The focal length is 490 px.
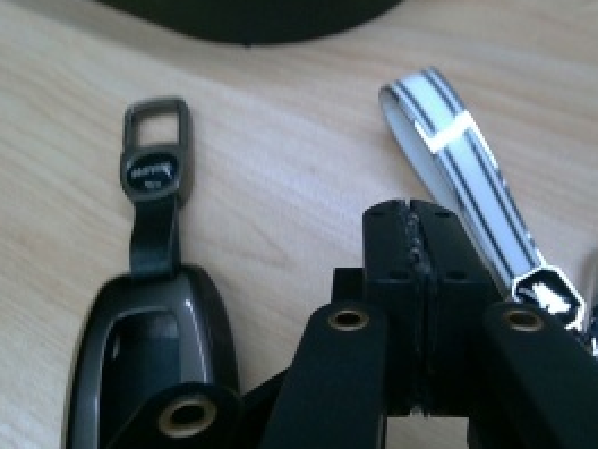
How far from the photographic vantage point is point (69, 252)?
0.520ft

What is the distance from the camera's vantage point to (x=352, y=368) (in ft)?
0.20

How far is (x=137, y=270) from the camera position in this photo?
0.448 feet

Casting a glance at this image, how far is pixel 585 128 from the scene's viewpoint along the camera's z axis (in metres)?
0.16

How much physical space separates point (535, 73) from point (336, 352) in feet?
0.49

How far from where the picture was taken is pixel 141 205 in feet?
0.50

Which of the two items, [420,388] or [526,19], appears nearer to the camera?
[420,388]

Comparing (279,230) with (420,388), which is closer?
(420,388)

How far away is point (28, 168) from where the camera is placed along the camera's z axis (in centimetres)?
17.5

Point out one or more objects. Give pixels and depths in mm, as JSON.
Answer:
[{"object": "fob", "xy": [143, 345], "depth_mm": 129}, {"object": "white striped strap", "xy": [460, 162], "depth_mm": 135}]

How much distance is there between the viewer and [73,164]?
0.569 ft

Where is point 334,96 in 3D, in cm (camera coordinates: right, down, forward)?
(1.3, -4.6, 17.5)

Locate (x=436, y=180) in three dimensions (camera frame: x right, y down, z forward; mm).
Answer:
(43, -14, 149)

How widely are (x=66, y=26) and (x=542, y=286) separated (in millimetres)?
198

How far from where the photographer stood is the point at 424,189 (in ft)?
0.51

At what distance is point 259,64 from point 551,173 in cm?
11.1

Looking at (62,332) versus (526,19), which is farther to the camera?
(526,19)

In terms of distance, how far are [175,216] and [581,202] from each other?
124mm
